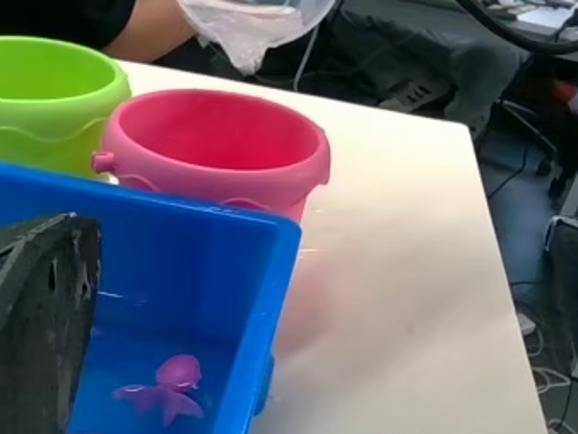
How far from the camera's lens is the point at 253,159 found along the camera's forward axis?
1.269ft

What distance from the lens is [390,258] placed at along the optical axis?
43.8 centimetres

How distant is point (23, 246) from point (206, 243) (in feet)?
0.725

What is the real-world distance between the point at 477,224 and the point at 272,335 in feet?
1.005

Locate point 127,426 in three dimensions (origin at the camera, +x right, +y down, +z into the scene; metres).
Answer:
(-0.065, 0.084, 0.261)

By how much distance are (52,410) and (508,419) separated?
0.292m

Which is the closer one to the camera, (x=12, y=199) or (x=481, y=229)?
(x=12, y=199)

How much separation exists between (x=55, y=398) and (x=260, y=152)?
31.3cm

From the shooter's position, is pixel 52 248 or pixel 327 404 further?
pixel 327 404

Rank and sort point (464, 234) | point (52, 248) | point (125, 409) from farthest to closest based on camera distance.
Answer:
point (464, 234)
point (125, 409)
point (52, 248)

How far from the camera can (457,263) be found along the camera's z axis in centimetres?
44.4

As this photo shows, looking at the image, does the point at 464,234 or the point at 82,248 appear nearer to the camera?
the point at 82,248

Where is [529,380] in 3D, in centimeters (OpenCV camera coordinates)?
(12.8, 8.7, 35.1)

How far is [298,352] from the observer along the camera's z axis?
1.120 feet

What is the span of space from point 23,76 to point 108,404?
23.9 cm

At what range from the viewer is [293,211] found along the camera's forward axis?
322 mm

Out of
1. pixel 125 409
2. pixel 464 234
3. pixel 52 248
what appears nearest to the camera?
pixel 52 248

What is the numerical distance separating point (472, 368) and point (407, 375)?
0.039 m

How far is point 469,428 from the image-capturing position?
313mm

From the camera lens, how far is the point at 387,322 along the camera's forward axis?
378 mm

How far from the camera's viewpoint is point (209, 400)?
28.1cm

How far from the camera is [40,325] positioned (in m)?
0.071

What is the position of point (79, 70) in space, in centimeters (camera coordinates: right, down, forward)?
(-12.8, -8.9, 41.6)
